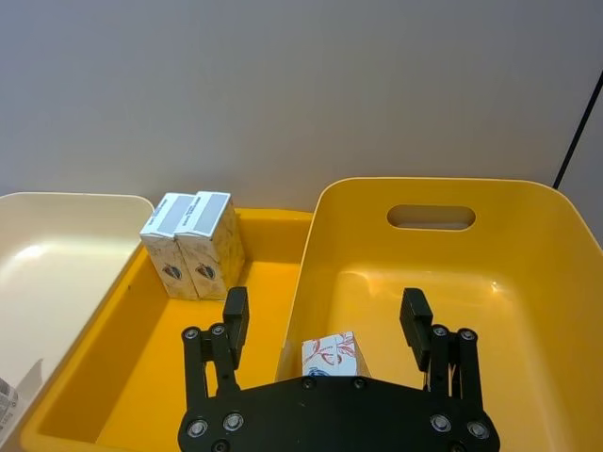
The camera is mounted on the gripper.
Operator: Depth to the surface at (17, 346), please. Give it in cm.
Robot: 38 cm
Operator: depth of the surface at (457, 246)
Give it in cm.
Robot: 37 cm
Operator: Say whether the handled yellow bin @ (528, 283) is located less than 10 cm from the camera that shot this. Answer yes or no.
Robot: no
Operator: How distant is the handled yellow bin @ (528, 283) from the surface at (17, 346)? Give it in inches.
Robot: 20 in
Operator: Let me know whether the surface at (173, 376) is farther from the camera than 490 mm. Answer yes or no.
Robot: no
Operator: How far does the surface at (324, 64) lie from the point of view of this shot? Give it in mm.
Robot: 281 mm
